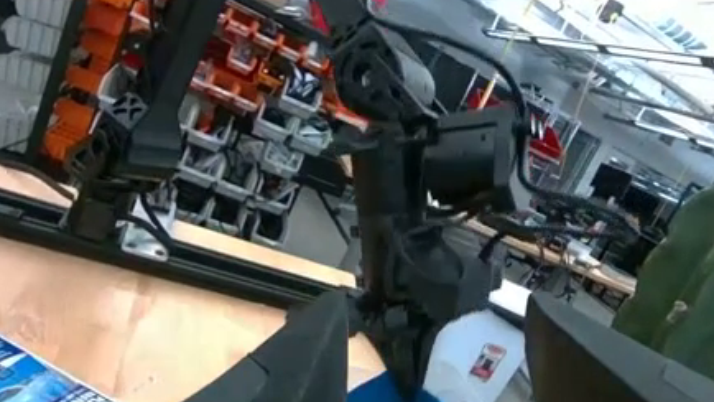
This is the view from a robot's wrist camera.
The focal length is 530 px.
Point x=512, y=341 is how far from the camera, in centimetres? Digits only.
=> 201.3
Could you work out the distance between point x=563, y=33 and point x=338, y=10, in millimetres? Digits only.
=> 4792
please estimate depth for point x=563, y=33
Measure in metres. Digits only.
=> 4.629
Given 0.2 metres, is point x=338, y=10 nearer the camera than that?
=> Nope
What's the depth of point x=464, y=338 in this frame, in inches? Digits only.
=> 79.3
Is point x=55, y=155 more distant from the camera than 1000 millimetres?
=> Yep
